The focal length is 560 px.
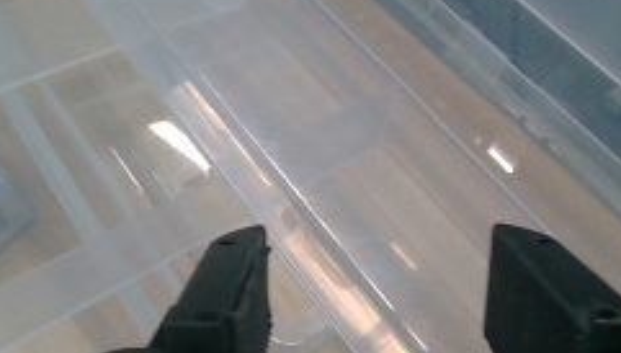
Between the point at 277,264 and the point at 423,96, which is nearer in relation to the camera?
the point at 277,264

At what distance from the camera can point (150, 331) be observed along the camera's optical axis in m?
0.255

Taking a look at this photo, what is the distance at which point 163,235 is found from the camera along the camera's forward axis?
0.283m

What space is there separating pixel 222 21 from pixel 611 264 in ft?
0.909

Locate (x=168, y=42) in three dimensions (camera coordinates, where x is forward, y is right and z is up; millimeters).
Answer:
(360, -87, 82)

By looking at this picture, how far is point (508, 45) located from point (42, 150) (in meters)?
0.293

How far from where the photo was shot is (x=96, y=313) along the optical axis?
257 mm

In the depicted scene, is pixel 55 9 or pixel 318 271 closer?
pixel 318 271

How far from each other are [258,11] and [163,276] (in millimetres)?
199

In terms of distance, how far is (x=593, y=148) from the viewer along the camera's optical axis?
334 millimetres

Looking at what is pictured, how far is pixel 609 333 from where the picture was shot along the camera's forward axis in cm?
6.6

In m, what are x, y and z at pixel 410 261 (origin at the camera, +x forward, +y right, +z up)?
(0.285, 0.052, -0.044)

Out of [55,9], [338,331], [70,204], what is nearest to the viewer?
[338,331]

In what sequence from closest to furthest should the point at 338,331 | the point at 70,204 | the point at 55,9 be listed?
1. the point at 338,331
2. the point at 70,204
3. the point at 55,9

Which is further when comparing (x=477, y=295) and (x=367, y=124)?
(x=367, y=124)

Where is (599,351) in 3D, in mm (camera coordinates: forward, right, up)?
(66, 36, -22)

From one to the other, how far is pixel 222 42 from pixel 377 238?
6.49 inches

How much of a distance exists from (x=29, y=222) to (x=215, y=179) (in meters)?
0.094

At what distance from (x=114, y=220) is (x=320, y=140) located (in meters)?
0.120

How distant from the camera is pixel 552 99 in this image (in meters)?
0.353

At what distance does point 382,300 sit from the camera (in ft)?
0.889

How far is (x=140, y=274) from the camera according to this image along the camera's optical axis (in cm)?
27.0

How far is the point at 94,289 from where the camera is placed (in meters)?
0.264
